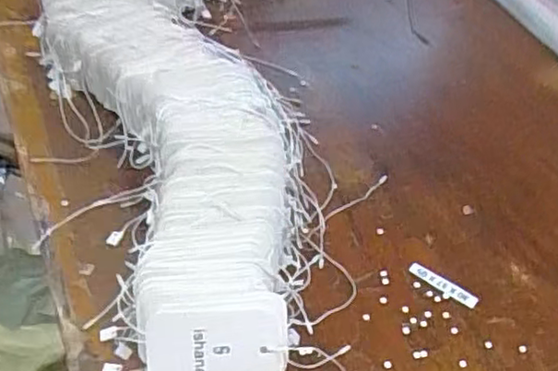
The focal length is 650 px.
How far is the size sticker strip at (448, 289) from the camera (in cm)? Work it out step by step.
Edges: (408, 268), (476, 307)
True size ≈ 5.1 cm
Apparent size = sqrt((476 - 408)^2 + (307 - 268)^2) = 78 px
Distance = focal length * true size / apparent size = 650 * 5.1 / 78 = 42.5 cm
